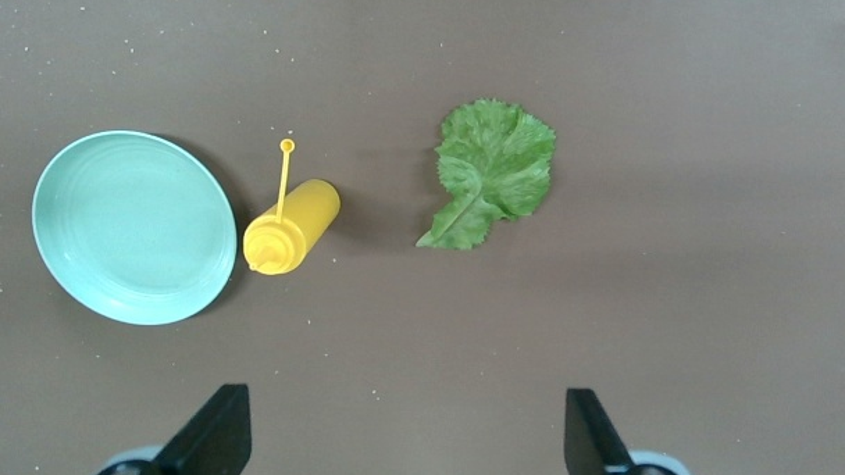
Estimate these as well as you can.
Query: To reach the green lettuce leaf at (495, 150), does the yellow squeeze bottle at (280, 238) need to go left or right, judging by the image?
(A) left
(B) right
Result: B
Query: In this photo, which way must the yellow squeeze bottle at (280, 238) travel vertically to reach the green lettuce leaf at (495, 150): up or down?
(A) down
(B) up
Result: B
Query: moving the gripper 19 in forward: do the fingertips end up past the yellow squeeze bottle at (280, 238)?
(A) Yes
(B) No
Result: A
